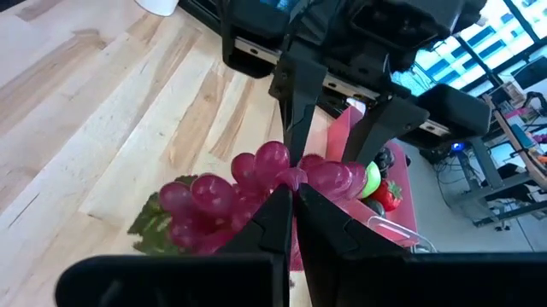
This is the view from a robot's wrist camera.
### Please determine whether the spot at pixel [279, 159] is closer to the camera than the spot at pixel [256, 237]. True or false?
false

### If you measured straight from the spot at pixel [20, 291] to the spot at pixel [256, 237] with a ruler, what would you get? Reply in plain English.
Approximately 26.1 centimetres.

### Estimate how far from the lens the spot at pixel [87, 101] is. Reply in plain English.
Depth: 32.5 centimetres.

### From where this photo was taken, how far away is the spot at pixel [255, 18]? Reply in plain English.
16.6 centimetres from the camera.

